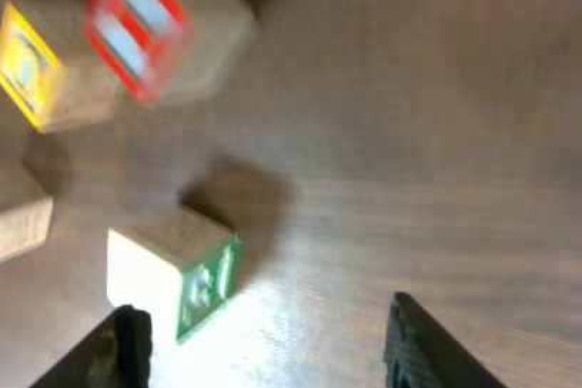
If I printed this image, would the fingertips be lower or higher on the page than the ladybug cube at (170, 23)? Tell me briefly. The fingertips are lower in the image.
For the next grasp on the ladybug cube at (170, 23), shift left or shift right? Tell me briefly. Left, judging by the image.
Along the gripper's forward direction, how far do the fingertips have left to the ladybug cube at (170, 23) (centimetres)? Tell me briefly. 4.6 centimetres forward.
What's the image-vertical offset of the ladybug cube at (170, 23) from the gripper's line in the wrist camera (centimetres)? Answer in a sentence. The ladybug cube at (170, 23) is 5.3 centimetres up.
